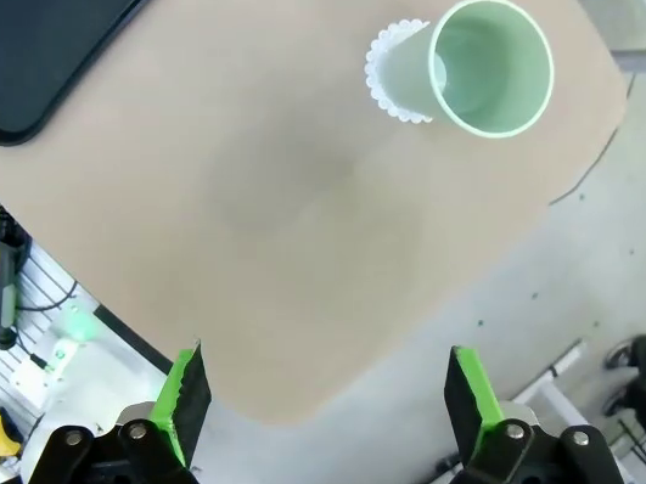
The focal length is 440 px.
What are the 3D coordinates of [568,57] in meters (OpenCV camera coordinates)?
(0.265, -0.197, 0.394)

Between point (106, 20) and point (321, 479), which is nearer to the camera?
point (106, 20)

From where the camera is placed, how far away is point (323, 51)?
1.216ft

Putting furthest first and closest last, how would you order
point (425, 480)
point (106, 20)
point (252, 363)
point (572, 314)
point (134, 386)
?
point (425, 480), point (572, 314), point (134, 386), point (252, 363), point (106, 20)

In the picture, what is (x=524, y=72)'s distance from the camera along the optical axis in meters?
0.266

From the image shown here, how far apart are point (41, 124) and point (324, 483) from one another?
5.787 ft

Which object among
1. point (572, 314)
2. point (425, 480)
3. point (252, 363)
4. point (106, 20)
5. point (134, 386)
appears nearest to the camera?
point (106, 20)

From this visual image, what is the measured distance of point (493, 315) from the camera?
1489 millimetres

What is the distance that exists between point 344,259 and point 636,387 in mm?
1903

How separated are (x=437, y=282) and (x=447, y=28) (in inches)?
10.29

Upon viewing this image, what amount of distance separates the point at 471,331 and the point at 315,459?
790 millimetres

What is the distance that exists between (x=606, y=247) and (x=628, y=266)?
18.7cm

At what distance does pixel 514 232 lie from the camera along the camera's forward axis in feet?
1.483

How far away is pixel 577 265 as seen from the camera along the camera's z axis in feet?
4.831

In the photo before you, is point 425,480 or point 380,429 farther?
point 425,480

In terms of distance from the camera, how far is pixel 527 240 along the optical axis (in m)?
1.405

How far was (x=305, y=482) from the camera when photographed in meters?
1.658

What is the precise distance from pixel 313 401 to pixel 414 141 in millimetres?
311

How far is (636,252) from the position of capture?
1503 millimetres

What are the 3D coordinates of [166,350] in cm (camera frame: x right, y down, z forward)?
(-16.9, 11.8, 44.7)

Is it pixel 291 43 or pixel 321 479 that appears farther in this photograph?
pixel 321 479

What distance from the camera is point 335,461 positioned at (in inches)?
64.23

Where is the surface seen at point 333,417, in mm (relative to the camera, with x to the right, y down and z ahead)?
(42, 654, 1551)
